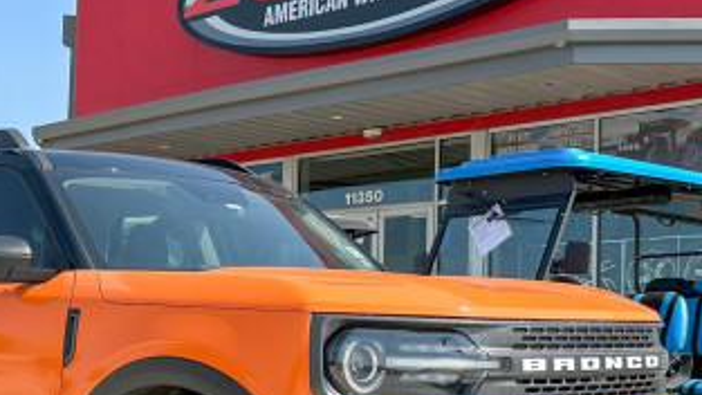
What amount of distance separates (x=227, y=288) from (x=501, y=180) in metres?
4.34

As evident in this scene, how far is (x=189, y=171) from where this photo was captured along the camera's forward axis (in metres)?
5.04

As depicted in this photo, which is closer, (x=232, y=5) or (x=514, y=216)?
(x=514, y=216)

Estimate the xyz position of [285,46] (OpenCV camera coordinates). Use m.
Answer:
(-1.00, -2.29, 17.19)

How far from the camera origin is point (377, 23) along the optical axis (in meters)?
16.3

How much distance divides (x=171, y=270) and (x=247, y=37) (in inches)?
545

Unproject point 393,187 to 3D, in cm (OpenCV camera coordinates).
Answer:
(61, -14, 1670)

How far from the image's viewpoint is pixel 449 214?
25.9 feet

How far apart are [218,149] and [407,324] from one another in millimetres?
14881

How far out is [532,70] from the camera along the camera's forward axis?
1276cm

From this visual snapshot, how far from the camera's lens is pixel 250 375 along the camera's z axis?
134 inches

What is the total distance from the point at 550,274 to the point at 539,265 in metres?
0.10

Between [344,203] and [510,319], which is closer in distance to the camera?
[510,319]

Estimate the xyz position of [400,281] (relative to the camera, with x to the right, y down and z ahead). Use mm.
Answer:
(164, 283, 3802)

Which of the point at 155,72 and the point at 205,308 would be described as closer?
the point at 205,308

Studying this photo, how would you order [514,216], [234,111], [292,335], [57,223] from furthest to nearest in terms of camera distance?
[234,111] > [514,216] > [57,223] > [292,335]

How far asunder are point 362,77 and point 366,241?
296 centimetres

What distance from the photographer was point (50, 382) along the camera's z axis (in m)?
3.97

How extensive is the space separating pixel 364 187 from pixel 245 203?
1207 cm

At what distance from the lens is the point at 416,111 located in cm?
1529

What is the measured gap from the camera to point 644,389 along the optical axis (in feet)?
13.6

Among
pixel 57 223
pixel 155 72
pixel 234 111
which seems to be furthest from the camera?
pixel 155 72

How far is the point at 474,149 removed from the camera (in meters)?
15.6
